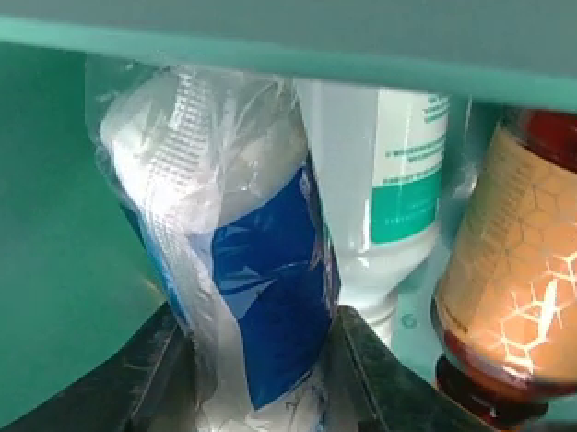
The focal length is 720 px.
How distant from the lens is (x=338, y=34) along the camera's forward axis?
0.261ft

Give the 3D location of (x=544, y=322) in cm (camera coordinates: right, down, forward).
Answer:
(5.5, 2.3, 15.7)

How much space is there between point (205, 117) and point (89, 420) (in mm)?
44

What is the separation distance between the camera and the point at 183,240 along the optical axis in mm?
108

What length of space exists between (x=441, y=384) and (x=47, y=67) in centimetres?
12.2

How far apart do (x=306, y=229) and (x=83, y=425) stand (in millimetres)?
50

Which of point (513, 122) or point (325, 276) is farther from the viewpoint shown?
point (513, 122)

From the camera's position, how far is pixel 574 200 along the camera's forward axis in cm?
14.7

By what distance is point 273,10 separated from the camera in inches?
3.76

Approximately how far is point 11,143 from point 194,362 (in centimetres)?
6.2

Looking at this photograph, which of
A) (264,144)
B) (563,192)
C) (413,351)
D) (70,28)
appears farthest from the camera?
(413,351)

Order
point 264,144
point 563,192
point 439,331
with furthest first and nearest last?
1. point 439,331
2. point 563,192
3. point 264,144

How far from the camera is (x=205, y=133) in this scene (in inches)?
4.08

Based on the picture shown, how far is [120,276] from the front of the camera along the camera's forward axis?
0.650ft

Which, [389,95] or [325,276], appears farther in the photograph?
[389,95]

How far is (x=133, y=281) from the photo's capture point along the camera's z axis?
0.674 ft

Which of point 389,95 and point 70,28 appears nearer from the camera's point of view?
point 70,28

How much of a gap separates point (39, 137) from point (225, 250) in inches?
2.63

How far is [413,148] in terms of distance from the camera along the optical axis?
0.519 feet

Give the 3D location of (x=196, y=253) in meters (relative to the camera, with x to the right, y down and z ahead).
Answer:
(-0.014, 0.006, 0.109)

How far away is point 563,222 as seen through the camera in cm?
15.0

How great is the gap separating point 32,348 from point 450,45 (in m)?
0.129

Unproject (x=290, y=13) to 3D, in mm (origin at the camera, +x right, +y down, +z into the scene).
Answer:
(0, -26, 93)
